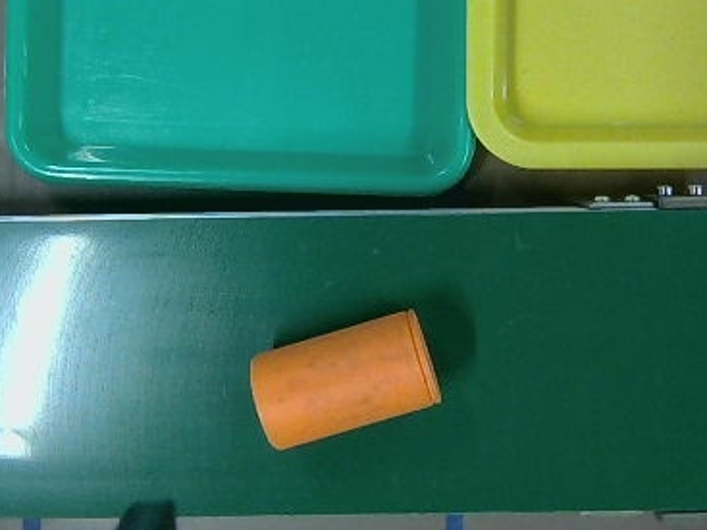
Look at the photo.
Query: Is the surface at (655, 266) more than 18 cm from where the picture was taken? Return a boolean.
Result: true
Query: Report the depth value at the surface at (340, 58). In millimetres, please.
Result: approx. 493 mm
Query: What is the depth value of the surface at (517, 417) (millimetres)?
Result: approx. 447 mm
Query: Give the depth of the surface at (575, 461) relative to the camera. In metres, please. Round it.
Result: approx. 0.45 m
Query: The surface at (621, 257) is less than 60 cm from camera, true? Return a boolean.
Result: true
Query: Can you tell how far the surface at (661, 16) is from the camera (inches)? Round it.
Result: approx. 19 in
